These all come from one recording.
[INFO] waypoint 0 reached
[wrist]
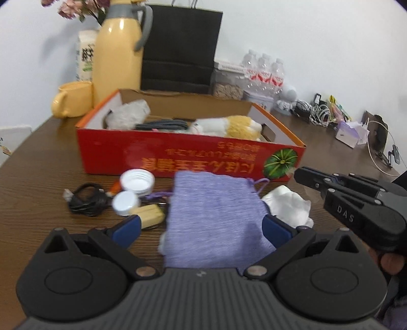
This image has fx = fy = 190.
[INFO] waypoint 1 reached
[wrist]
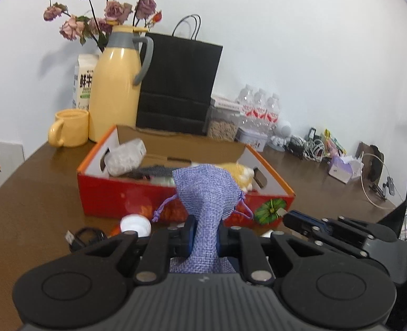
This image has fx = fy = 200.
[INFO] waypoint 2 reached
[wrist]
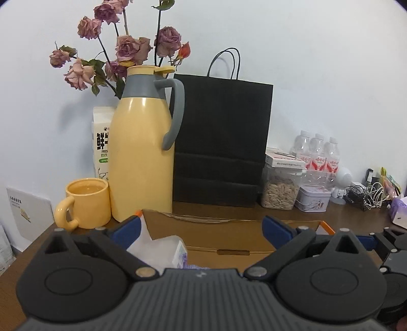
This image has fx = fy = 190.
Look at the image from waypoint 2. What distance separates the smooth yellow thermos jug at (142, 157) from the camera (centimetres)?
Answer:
32.6
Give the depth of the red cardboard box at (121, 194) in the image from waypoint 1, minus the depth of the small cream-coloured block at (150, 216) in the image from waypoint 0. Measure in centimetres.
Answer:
4.8
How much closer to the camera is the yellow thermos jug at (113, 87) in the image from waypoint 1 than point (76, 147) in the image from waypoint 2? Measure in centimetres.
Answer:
16.7
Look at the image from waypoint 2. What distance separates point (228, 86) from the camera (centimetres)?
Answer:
43.2
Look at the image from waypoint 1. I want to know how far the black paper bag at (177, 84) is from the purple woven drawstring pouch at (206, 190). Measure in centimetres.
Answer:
52.3
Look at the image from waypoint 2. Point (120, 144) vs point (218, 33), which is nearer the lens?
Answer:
point (120, 144)
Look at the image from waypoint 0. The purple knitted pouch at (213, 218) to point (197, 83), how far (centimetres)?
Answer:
52.3
